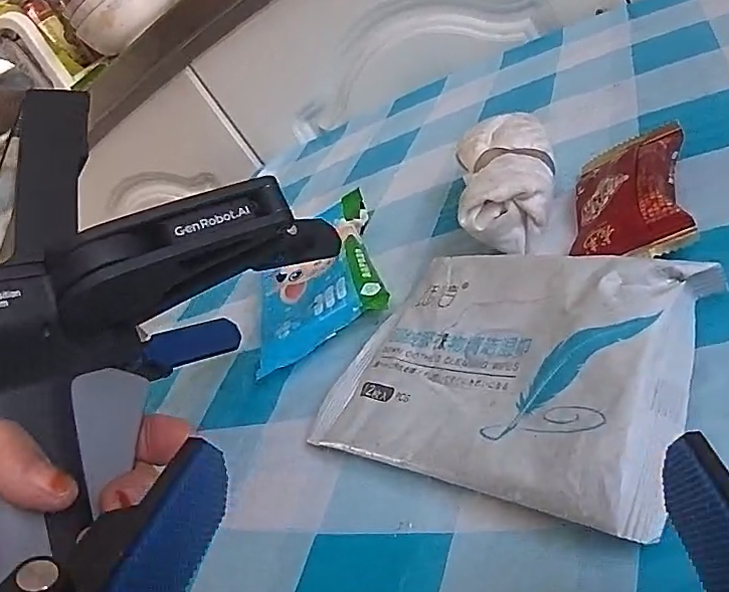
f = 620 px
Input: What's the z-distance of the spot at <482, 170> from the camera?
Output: 264 mm
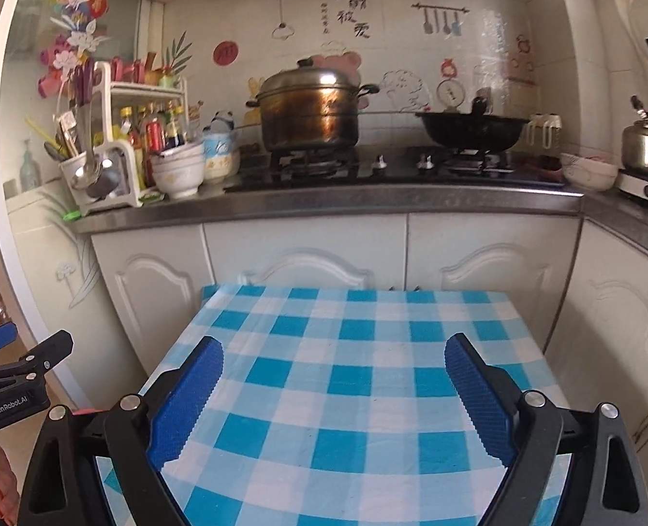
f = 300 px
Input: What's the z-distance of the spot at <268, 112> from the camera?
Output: 640 mm
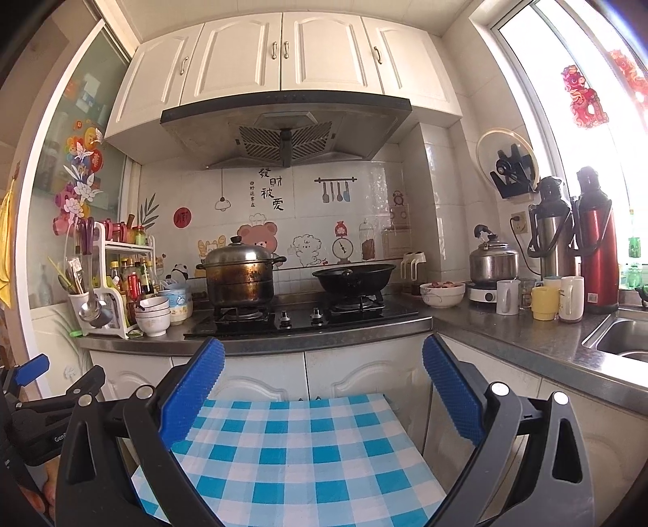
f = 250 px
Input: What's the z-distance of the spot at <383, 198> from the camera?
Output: 1241 mm
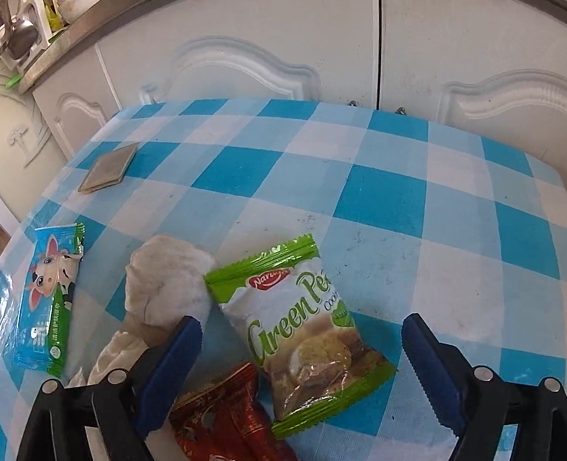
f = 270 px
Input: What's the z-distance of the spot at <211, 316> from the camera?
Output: 134 mm
